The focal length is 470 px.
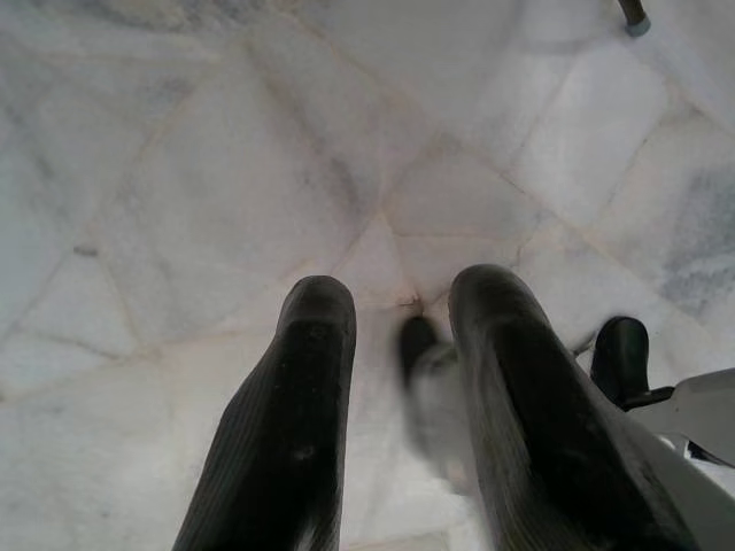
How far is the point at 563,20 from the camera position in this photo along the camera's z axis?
67.3 centimetres

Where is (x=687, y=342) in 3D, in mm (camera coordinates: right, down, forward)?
(457, 102, 664)

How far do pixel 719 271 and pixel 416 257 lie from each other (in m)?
0.441

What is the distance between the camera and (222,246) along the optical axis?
2.136 feet

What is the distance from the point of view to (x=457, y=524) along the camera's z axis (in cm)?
64.9

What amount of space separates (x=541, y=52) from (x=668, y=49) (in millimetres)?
189

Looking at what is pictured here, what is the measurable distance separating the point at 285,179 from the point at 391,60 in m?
0.227

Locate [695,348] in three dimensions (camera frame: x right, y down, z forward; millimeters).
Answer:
(469, 111, 664)

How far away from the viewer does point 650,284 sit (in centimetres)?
66.5

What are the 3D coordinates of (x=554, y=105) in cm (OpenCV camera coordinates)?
(26.6, -24.0, 66.9)

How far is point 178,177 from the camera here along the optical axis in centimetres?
65.2

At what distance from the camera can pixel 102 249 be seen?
0.649 metres

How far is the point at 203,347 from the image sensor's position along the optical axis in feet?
2.130

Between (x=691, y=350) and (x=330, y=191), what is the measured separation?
0.566 m

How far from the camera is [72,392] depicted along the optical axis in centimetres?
64.6

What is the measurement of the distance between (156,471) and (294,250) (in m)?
0.364

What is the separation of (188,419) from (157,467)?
0.265ft

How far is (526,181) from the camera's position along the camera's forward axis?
2.176 ft
